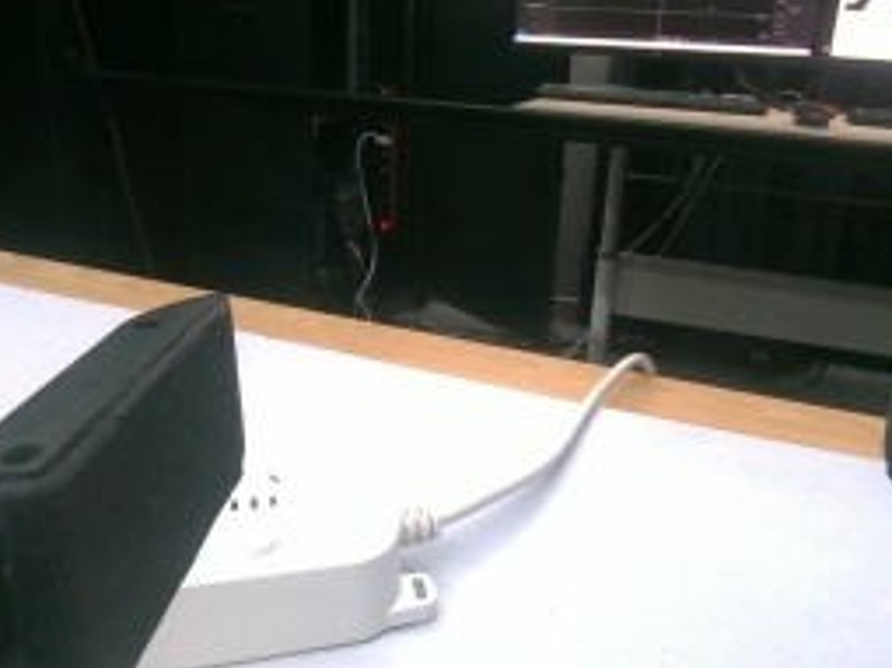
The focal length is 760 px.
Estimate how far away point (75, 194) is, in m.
1.548
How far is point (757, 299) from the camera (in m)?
1.833
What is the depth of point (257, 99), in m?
1.303
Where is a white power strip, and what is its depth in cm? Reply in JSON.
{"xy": [295, 585], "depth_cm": 22.8}
